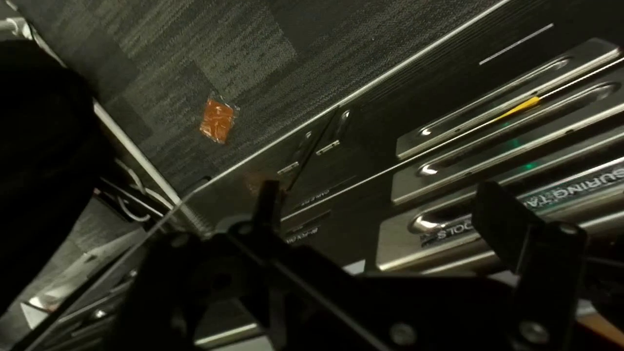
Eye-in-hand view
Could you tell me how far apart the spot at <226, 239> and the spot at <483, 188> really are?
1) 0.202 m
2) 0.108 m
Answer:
2
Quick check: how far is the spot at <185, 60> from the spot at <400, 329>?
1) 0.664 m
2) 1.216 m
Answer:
2
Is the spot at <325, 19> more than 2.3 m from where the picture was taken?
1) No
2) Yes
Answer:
1
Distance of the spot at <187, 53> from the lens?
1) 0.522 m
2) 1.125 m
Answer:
2
